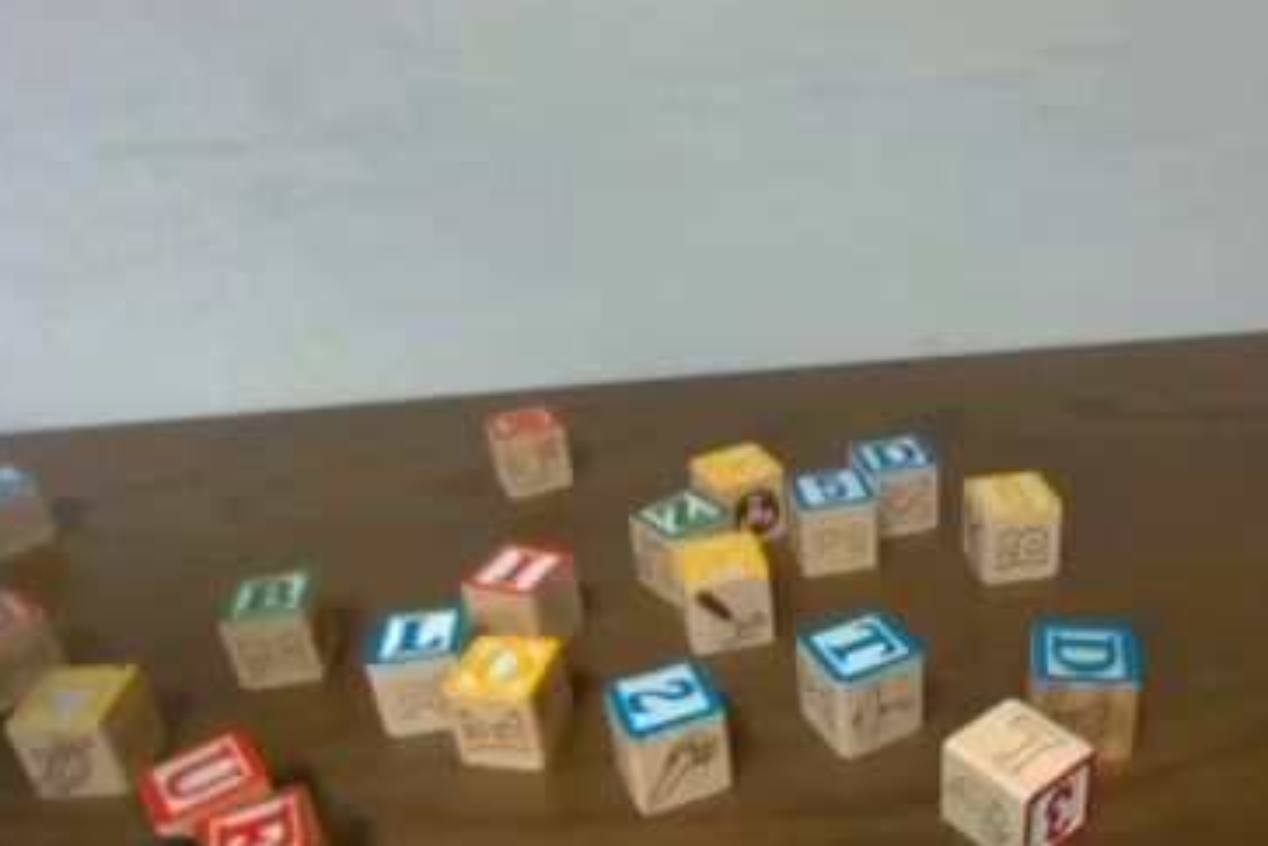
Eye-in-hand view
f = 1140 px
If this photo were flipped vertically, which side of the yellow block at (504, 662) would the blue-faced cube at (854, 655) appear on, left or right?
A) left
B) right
B
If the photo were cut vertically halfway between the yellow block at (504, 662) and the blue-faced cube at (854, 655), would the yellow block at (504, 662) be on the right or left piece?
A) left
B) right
A
